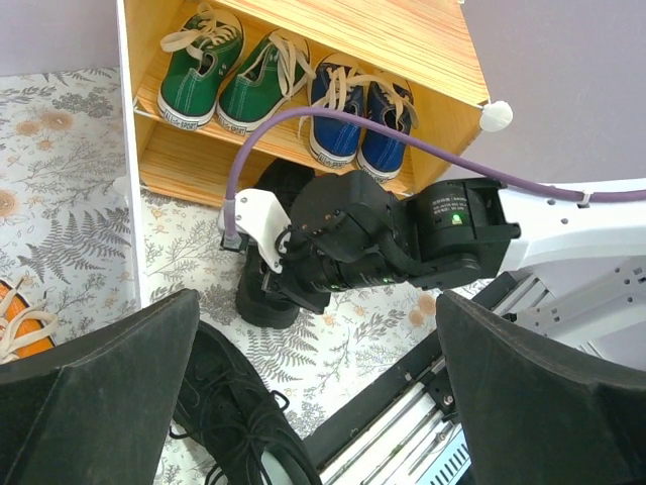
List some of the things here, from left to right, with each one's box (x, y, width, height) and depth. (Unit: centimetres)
orange sneaker: [0, 280, 59, 85], 40.5 cm
wooden shoe rack: [120, 0, 369, 206], 48.3 cm
green sneaker: [157, 2, 87, 128], 49.0 cm
green sneaker: [217, 29, 98, 106], 54.6 cm
blue sneaker: [308, 54, 61, 115], 55.1 cm
blue sneaker: [357, 73, 61, 110], 55.3 cm

